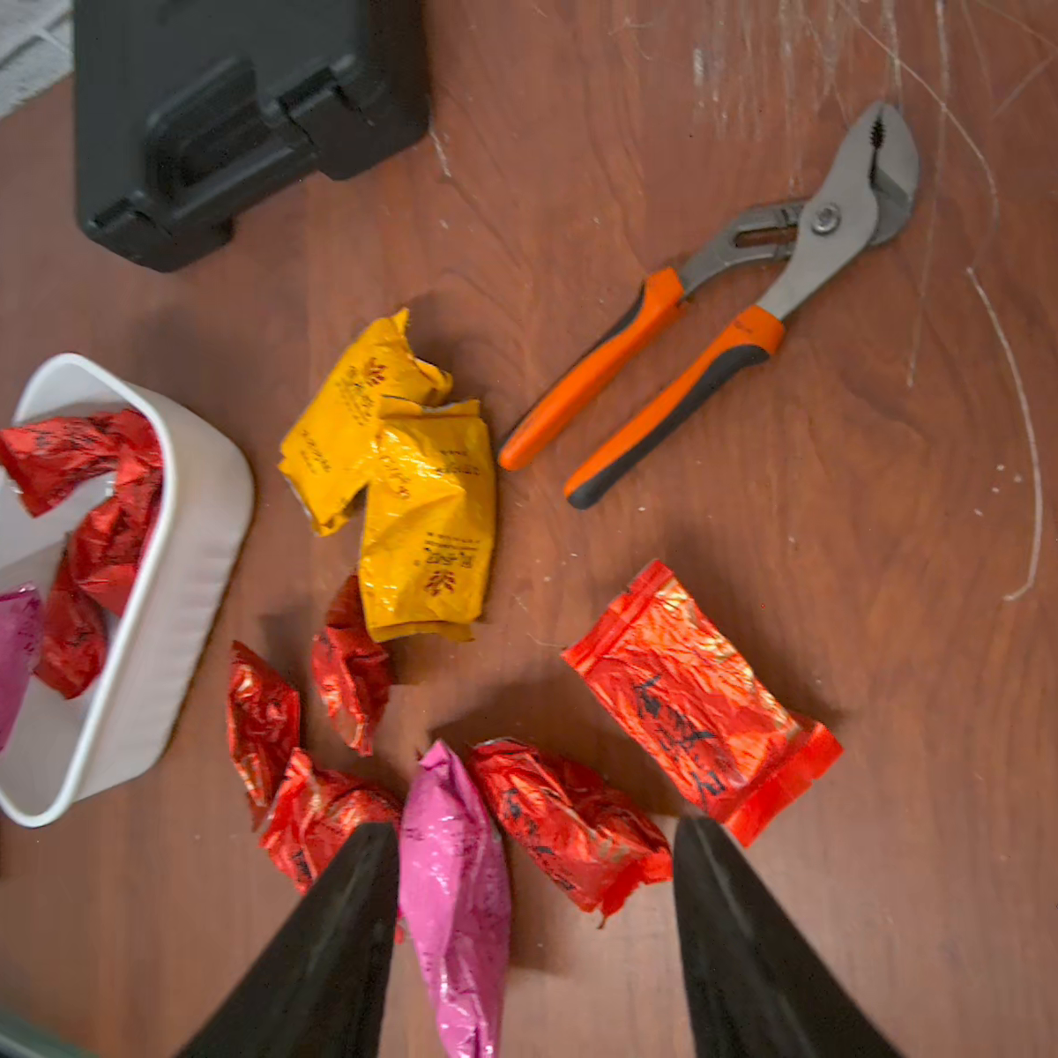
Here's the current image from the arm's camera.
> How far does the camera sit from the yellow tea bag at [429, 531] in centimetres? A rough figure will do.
26cm.
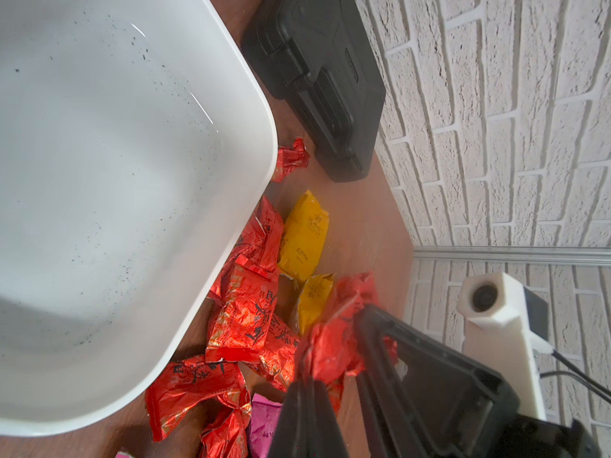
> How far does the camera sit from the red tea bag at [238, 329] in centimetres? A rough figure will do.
26cm.
